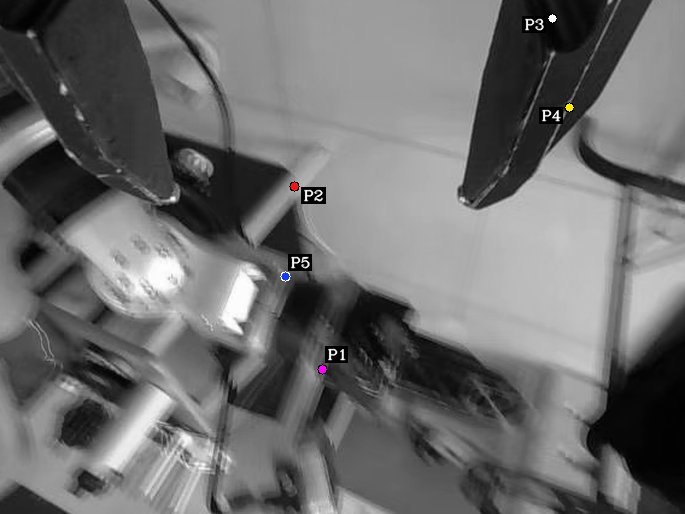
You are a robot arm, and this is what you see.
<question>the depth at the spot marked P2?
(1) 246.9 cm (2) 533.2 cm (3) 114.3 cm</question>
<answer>(3) 114.3 cm</answer>
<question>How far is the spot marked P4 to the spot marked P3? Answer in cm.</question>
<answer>1.3 cm</answer>
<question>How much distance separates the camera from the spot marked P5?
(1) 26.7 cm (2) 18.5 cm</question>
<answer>(1) 26.7 cm</answer>
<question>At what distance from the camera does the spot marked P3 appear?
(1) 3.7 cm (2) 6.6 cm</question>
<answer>(2) 6.6 cm</answer>
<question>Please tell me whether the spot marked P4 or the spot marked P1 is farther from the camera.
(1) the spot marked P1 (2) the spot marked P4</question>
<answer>(1) the spot marked P1</answer>
